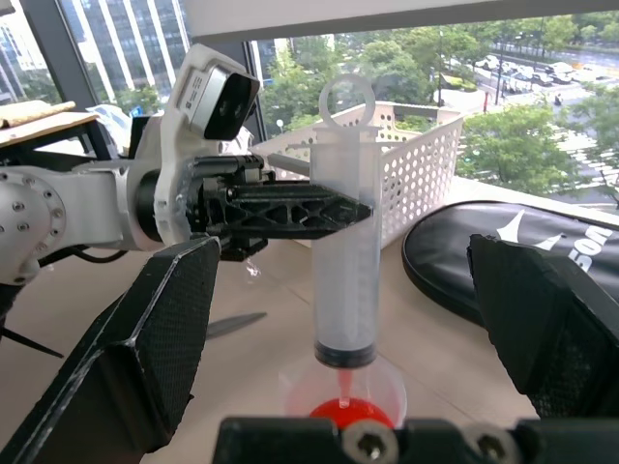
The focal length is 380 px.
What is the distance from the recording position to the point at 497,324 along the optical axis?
0.085 m

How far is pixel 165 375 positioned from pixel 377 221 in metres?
0.149

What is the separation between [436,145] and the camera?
437mm

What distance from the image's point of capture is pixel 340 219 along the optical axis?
18.6 cm

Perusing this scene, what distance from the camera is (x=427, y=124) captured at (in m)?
0.494

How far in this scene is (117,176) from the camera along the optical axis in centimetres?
23.1

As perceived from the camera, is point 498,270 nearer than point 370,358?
Yes

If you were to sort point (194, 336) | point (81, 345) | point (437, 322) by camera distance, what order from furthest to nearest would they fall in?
point (437, 322) → point (194, 336) → point (81, 345)

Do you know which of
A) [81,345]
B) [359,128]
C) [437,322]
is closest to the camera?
[81,345]

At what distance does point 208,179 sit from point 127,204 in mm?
62

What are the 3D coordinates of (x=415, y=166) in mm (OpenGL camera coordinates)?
(123, 73, -425)

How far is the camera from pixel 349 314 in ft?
0.674

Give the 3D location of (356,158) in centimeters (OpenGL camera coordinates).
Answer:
(2.5, 3.5, -18.3)

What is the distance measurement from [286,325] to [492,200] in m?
0.311

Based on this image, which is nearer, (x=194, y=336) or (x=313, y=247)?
(x=194, y=336)

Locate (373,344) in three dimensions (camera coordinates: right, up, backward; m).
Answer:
(0.040, -0.064, -0.219)

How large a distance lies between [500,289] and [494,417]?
0.752ft

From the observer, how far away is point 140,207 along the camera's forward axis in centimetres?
23.4

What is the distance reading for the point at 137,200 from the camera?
0.771 ft

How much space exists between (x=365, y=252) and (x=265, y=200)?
57mm

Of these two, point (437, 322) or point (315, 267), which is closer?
point (315, 267)

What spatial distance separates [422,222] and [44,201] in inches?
14.94

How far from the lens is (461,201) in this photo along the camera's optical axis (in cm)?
50.7
